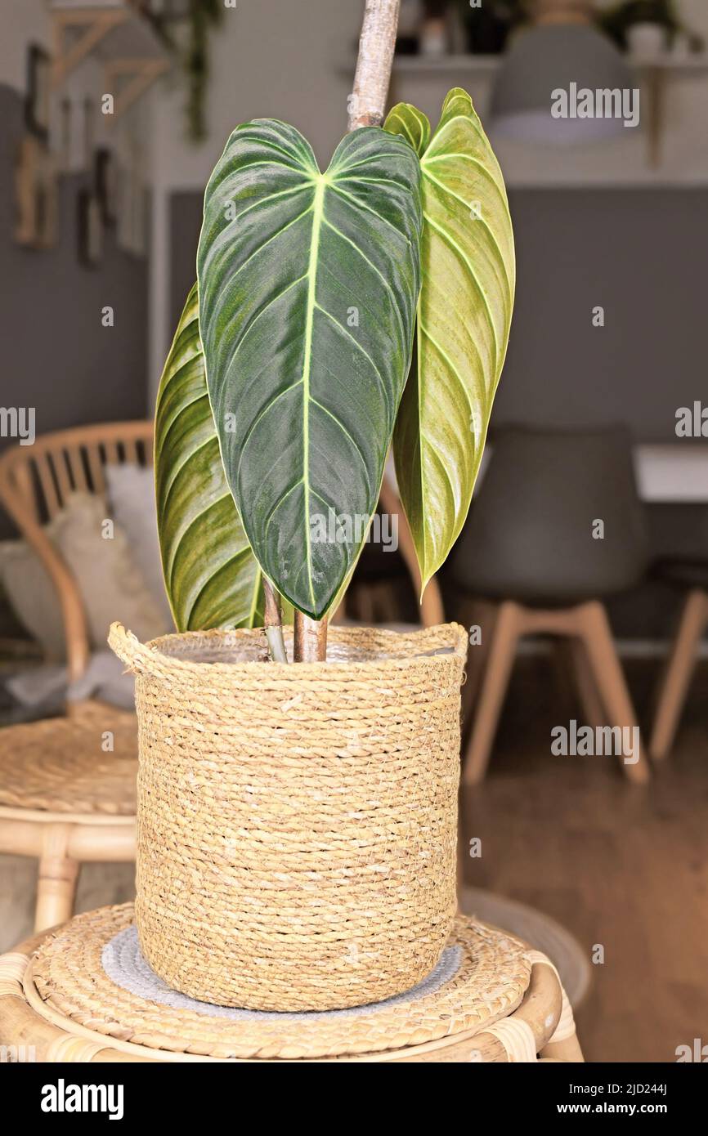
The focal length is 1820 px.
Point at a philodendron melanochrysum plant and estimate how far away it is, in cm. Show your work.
Pixel: (329, 358)
Edge pixels: (219, 626), (456, 90)
Span in pixels = sqrt((456 - 219)^2 + (626 - 90)^2) = 586 px
True span ≈ 34.7 cm
Depth = focal length * true span / span in pixels = 1820 * 34.7 / 586 = 107.8 cm
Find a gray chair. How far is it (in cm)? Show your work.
Pixel: (551, 567)
Edge pixels: (480, 778), (565, 431)
Span in pixels = sqrt((565 - 480)^2 + (778 - 431)^2) = 357 px
True span ≈ 75.6 cm
Depth = focal length * true span / span in pixels = 1820 * 75.6 / 357 = 385.4 cm
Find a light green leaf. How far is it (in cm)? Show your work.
Pixel: (452, 323)
Edge pixels: (425, 582), (466, 95)
Span in pixels = sqrt((466 - 425)^2 + (582 - 95)^2) = 489 px
True span ≈ 31.2 cm
Depth = focal length * true span / span in pixels = 1820 * 31.2 / 489 = 116.1 cm
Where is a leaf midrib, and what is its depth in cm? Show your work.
Pixel: (306, 368)
Edge pixels: (312, 606), (320, 177)
Span in pixels = sqrt((320 - 312)^2 + (606 - 177)^2) = 429 px
True span ≈ 25.6 cm
Depth = focal length * true span / span in pixels = 1820 * 25.6 / 429 = 108.6 cm
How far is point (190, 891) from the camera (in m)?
1.149
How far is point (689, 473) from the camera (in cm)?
445.4
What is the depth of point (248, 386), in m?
1.065
